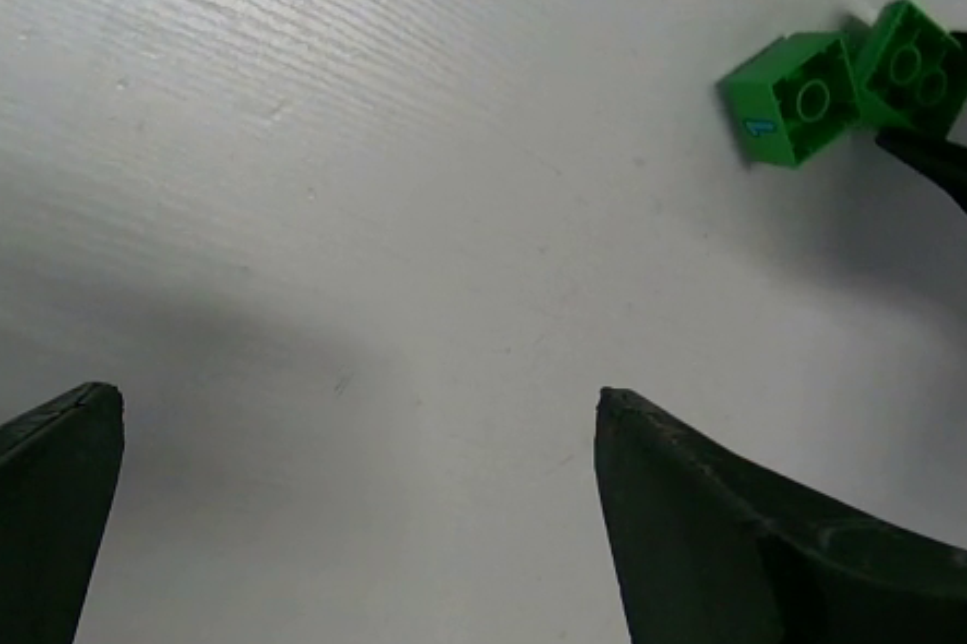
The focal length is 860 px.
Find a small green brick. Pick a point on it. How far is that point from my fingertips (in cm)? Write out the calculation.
Where the fingertips would meet: at (354, 406), depth ~ 14.9 cm
Small green brick: at (791, 99), depth ~ 26.8 cm
Forward = object depth - fingertip depth = 26.8 - 14.9 = 11.9 cm
Right of the fingertips ~ 13.3 cm
Down from the fingertips ~ -8.3 cm
Total distance = sqrt(forward**2 + right**2 + down**2) = sqrt(11.9**2 + 13.3**2 + (-8.3)**2) = 19.7 cm
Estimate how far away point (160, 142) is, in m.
0.227
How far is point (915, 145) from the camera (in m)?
0.288
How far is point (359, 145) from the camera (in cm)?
24.6
